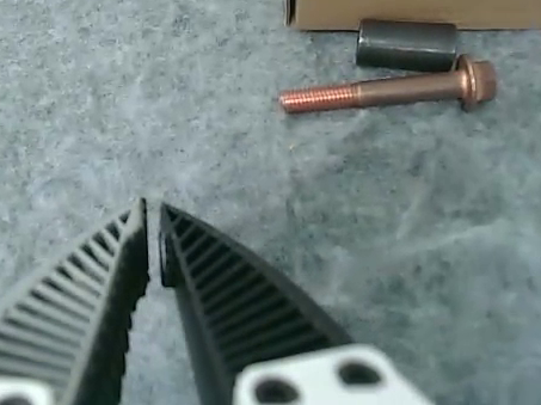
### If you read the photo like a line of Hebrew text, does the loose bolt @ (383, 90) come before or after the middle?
Before

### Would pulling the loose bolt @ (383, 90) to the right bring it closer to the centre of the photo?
No

